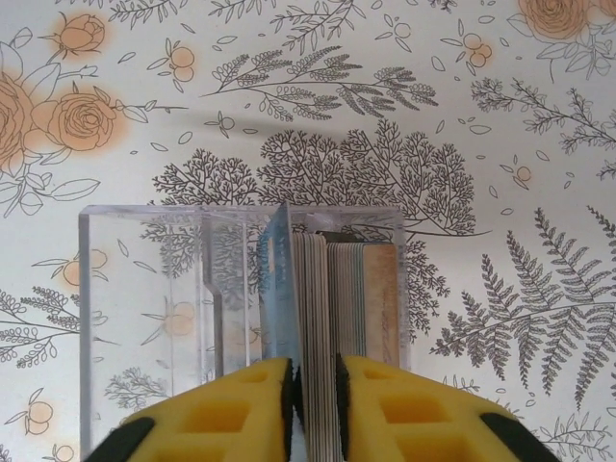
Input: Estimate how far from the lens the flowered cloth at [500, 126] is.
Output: 0.189 m
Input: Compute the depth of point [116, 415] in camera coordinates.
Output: 0.162 m
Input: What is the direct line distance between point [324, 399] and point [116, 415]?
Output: 0.114 m
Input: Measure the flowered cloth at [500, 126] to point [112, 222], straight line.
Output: 0.192 m
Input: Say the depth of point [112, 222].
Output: 0.165 m
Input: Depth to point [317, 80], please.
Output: 0.179 m
